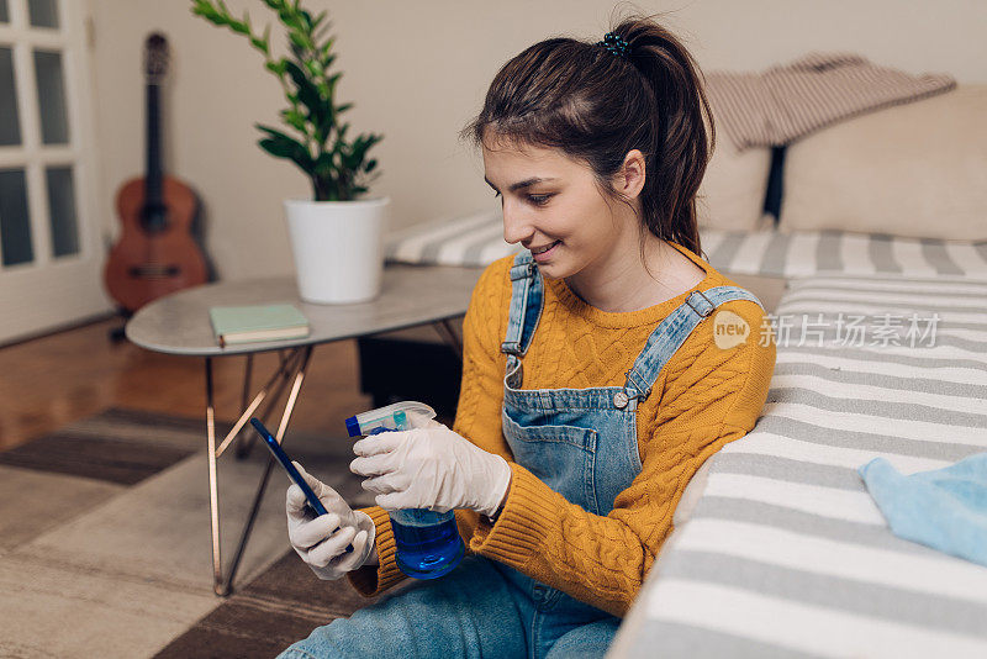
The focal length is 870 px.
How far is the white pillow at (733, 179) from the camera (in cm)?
237.5
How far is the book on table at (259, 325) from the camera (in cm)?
152.8
